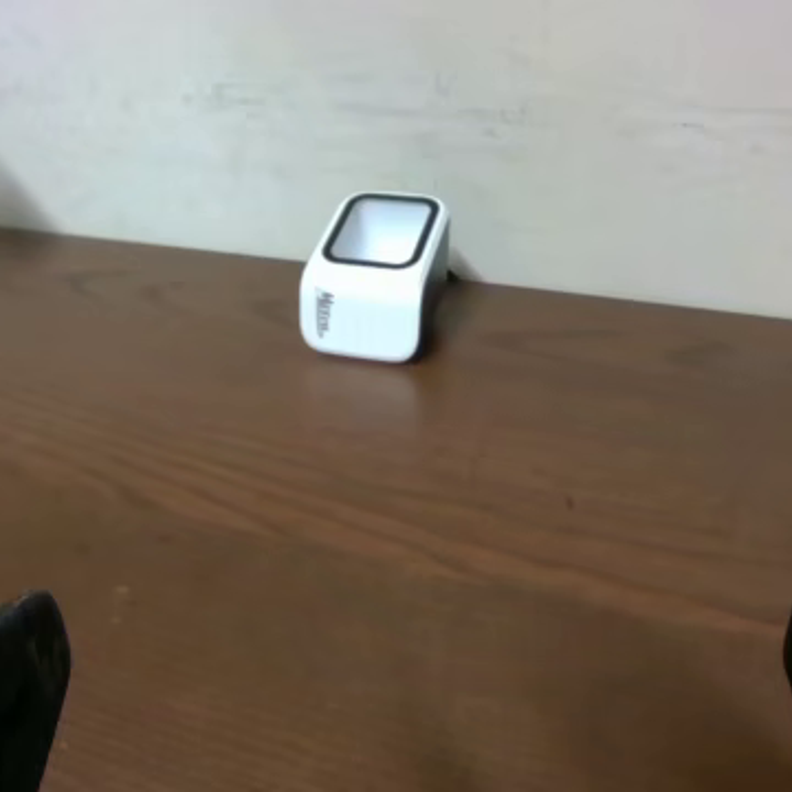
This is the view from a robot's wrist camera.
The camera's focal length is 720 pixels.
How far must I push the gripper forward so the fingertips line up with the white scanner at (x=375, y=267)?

approximately 403 mm

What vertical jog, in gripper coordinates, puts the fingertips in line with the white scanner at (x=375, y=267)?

52 mm down

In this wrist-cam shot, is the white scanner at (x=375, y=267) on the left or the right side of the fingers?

left

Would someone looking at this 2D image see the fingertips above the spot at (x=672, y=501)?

no

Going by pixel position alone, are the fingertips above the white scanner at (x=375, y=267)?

no

